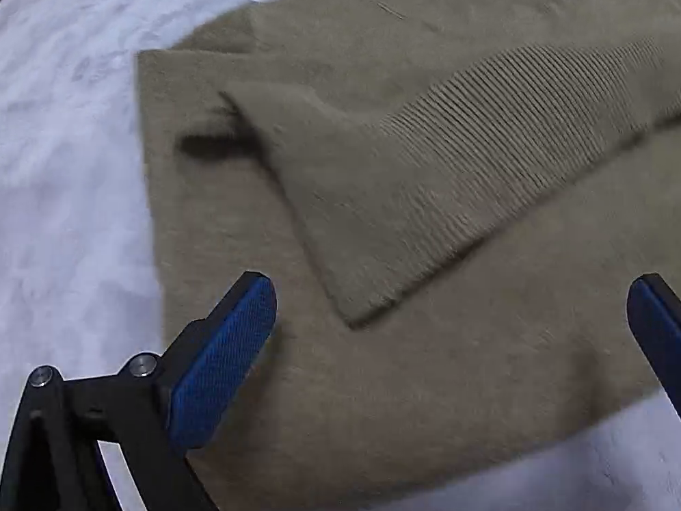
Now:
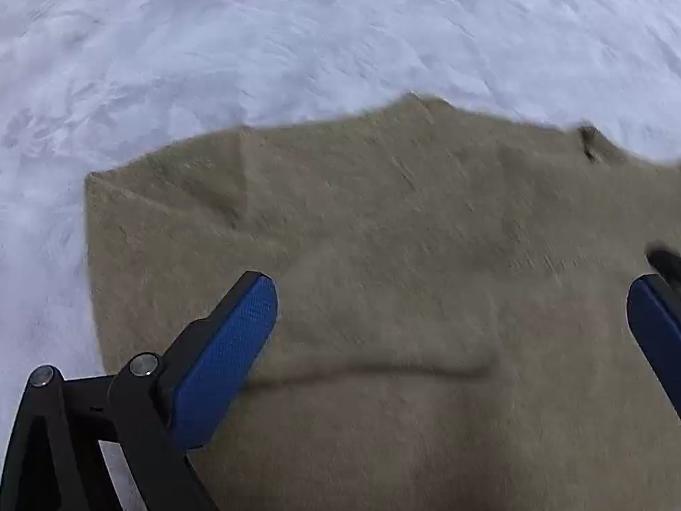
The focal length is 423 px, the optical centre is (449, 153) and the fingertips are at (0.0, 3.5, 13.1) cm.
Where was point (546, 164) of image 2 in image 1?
out of view
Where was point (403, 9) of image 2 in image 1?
out of view
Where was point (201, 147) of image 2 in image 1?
[219, 21]
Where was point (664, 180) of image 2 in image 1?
out of view
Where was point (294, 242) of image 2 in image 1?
[293, 55]
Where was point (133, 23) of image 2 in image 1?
out of view
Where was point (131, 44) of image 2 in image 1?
out of view
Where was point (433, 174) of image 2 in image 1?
[407, 1]
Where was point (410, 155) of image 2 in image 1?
out of view
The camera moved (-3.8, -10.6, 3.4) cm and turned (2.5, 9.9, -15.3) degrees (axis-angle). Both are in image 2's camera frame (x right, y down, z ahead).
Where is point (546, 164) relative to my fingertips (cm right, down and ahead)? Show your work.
Same point in image 1: out of view, so can't triangulate
Depth ~ 26.4 cm
Right of the camera = (x - centre x) * depth / focal length = (546 - 449) * 26.4 / 423 = 6.1 cm
Down from the camera = (y - centre y) * depth / focal length = (164 - 153) * 26.4 / 423 = 0.7 cm
From the fingertips = (right, down, depth) - fingertips = (6.1, 0.7, 26.4) - (0.0, 3.5, 13.1) = (6.1, -2.8, 13.3) cm
If I closed now, would that point be between the fingertips? no
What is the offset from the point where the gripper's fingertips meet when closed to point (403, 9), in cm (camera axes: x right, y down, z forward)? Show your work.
Same point in image 1: out of view, so can't triangulate
Depth ~ 28.4 cm
Right of the camera ~ -3.2 cm
Down from the camera ~ -10.1 cm
From the fingertips = (right, down, depth) - fingertips = (-3.2, -10.1, 28.4) - (0.0, 3.5, 13.1) = (-3.2, -13.6, 15.3) cm
If I closed now, would that point be between the fingertips? no
